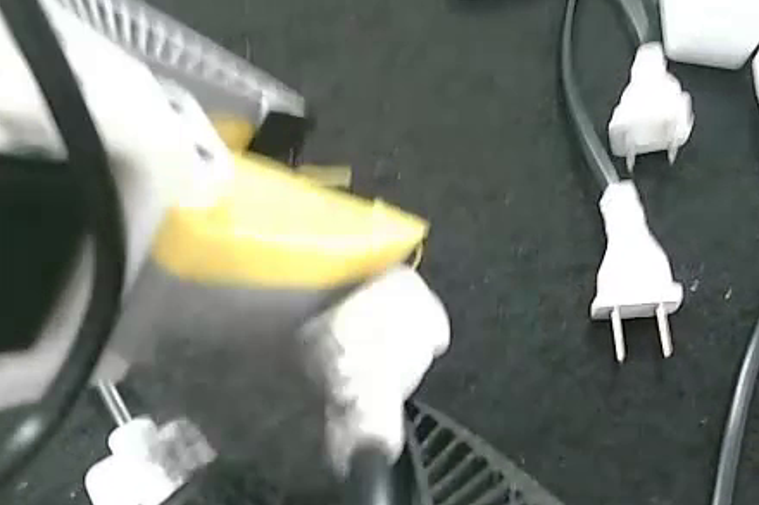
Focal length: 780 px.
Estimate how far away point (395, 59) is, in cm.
26.4
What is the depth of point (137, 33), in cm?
14.2
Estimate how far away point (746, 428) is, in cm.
21.9
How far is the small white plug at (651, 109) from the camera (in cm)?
25.0
